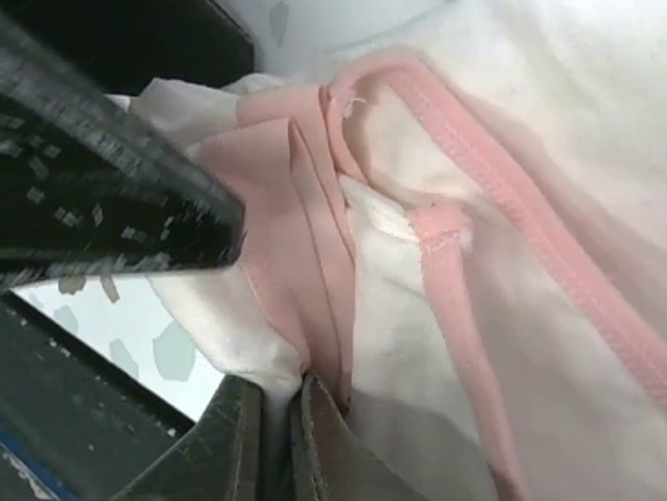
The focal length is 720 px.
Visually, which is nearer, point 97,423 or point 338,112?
point 338,112

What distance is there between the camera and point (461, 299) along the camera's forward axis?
11.1 centimetres

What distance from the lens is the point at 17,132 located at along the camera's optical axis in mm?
93

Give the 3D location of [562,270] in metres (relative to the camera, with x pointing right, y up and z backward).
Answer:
(0.033, -0.003, -0.107)

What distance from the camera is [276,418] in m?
0.123

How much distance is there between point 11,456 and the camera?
0.266 metres

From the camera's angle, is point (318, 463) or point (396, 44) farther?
point (396, 44)

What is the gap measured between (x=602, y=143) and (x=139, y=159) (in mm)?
66

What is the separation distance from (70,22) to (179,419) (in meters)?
0.112

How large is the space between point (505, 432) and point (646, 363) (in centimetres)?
2.3

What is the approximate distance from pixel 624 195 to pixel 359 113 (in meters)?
0.046

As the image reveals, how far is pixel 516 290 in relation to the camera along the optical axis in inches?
4.46

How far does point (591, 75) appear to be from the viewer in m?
0.105

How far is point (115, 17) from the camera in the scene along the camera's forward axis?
0.136 metres

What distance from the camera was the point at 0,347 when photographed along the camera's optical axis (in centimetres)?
25.8

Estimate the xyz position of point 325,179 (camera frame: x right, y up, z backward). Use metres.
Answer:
(-0.002, 0.013, -0.130)

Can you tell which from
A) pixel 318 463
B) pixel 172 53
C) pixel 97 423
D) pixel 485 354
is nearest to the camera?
pixel 318 463

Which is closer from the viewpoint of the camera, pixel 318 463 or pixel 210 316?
pixel 318 463

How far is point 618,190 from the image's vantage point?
0.106 metres

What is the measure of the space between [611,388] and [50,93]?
9.0 centimetres

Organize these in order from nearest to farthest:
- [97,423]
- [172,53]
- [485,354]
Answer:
[485,354] < [172,53] < [97,423]

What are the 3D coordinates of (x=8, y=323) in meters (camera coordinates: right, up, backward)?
(-0.118, -0.026, -0.250)

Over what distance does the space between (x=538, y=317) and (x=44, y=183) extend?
7.6 centimetres
